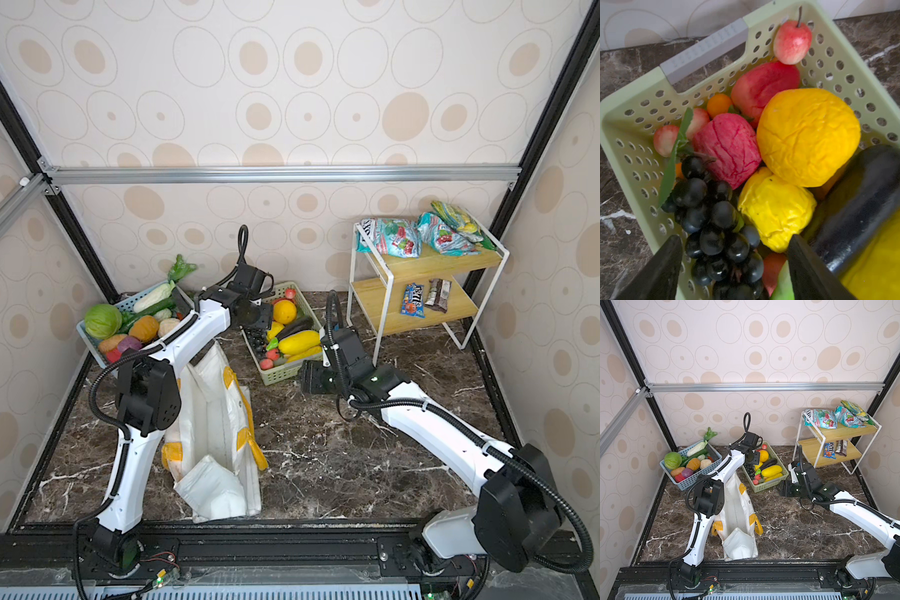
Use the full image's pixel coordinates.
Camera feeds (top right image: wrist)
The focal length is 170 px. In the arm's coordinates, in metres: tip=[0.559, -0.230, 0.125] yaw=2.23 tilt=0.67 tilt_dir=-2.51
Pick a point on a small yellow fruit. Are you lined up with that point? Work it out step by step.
Small yellow fruit: at (776, 210)
Going straight down, the gripper lands at: (731, 233)
Gap right in the picture ≈ 0.037 m
Gap up in the picture ≈ 0.014 m
Picture right, in the arm's axes = (cos(yaw), sin(yaw)) = (cos(2.23), sin(2.23)) = (-0.612, 0.790)
Picture up, in the arm's axes = (-sin(yaw), cos(yaw)) = (-0.790, -0.612)
Move = gap right · picture right + gap up · picture up = 0.037 · (-0.612, 0.790) + 0.014 · (-0.790, -0.612) = (-0.034, 0.021) m
New position = tip + move = (0.559, -0.230) + (-0.034, 0.021) = (0.525, -0.209) m
Length of the move = √((-0.034)² + 0.021²) = 0.040 m
Lined up (within 0.02 m)? 0.040 ≥ 0.02, so no
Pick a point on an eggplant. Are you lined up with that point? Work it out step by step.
Eggplant: at (864, 203)
Going straight down, the gripper lands at: (731, 233)
Gap right in the picture ≈ 0.098 m
Gap up in the picture ≈ 0.020 m
Picture right, in the arm's axes = (cos(yaw), sin(yaw)) = (cos(2.23), sin(2.23)) = (-0.612, 0.790)
Picture up, in the arm's axes = (-sin(yaw), cos(yaw)) = (-0.790, -0.612)
Move = gap right · picture right + gap up · picture up = 0.098 · (-0.612, 0.790) + 0.020 · (-0.790, -0.612) = (-0.076, 0.065) m
New position = tip + move = (0.559, -0.230) + (-0.076, 0.065) = (0.483, -0.165) m
Length of the move = √((-0.076)² + 0.065²) = 0.100 m
Lined up (within 0.02 m)? 0.100 ≥ 0.02, so no
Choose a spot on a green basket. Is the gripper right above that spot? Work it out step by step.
Green basket: at (641, 135)
Going straight down, the gripper lands at: (731, 233)
Gap right in the picture ≈ -0.094 m
Gap up in the picture ≈ 0.081 m
Picture right, in the arm's axes = (cos(yaw), sin(yaw)) = (cos(2.23), sin(2.23)) = (-0.612, 0.790)
Picture up, in the arm's axes = (-sin(yaw), cos(yaw)) = (-0.790, -0.612)
Move = gap right · picture right + gap up · picture up = -0.094 · (-0.612, 0.790) + 0.081 · (-0.790, -0.612) = (-0.006, -0.124) m
New position = tip + move = (0.559, -0.230) + (-0.006, -0.124) = (0.553, -0.354) m
Length of the move = √((-0.006)² + (-0.124)²) = 0.124 m
Lined up (within 0.02 m)? 0.124 ≥ 0.02, so no
